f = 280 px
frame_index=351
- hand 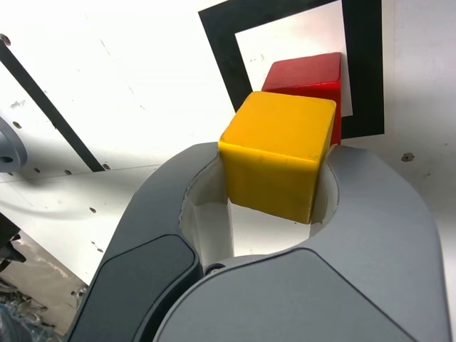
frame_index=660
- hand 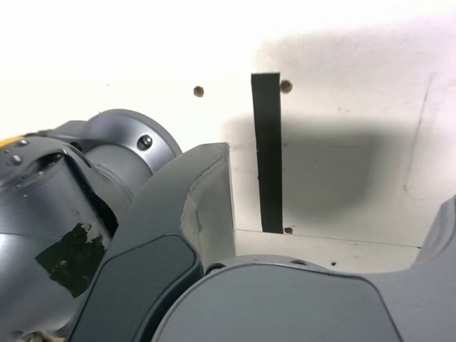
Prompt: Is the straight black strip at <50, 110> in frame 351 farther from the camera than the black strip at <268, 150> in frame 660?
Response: Yes

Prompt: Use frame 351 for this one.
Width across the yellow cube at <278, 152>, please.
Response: 4 cm

